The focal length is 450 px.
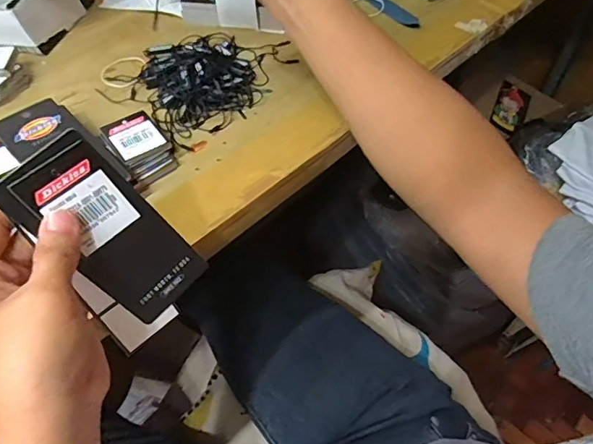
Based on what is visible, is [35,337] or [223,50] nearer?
[35,337]

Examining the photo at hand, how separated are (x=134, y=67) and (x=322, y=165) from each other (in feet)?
0.78

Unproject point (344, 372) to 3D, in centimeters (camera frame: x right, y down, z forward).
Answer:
(5.1, 15.2, 45.5)

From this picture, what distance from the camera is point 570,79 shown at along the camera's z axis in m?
1.15

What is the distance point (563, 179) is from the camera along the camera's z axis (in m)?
0.67

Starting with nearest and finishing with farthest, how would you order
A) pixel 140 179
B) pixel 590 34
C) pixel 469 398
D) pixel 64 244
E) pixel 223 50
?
pixel 64 244 < pixel 140 179 < pixel 223 50 < pixel 469 398 < pixel 590 34

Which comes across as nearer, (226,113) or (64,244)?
(64,244)

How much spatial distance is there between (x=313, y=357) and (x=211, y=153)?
229mm

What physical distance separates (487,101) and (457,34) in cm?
56.1

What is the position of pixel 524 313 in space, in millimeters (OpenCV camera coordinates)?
(143, 57, 268)

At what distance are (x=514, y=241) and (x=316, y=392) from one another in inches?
10.53

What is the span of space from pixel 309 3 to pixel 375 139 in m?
0.10

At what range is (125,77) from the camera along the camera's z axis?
44.4cm

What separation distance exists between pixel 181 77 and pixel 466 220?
0.29m

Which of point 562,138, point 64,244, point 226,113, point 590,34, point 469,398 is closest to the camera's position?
point 64,244

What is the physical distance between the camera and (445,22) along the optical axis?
1.622 feet

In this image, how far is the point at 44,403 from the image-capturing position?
194mm

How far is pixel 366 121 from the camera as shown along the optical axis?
0.30 meters

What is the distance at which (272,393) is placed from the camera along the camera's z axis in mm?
474

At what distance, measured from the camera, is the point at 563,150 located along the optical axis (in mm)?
675

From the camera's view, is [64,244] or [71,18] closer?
[64,244]

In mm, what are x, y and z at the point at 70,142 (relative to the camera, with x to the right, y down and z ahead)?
(-109, -39, 232)

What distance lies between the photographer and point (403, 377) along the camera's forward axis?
46.7 centimetres
